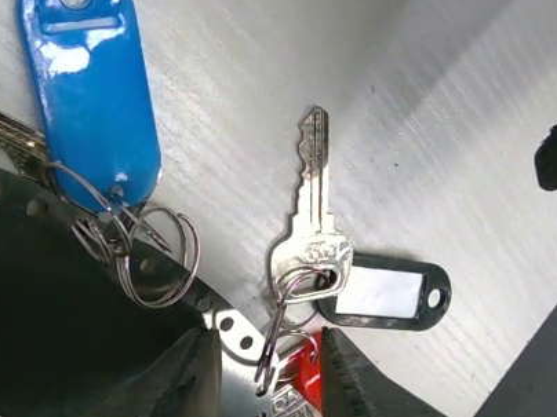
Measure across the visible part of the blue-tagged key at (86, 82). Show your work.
Real size ≈ 2.1 cm
Opposite edges: (37, 92), (145, 71)
Size in pixels = √((145 − 37)² + (92 − 71)²) = 110 px
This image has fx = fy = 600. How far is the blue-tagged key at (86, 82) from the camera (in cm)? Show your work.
Distance = focal length × real size ÷ size in pixels = 600 × 2.1 ÷ 110 = 11.5 cm
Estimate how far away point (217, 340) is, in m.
0.139
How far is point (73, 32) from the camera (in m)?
0.112
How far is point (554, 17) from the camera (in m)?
0.183
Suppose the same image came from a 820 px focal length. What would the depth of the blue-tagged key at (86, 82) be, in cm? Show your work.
Distance = focal length × real size ÷ size in pixels = 820 × 2.1 ÷ 110 = 15.7 cm
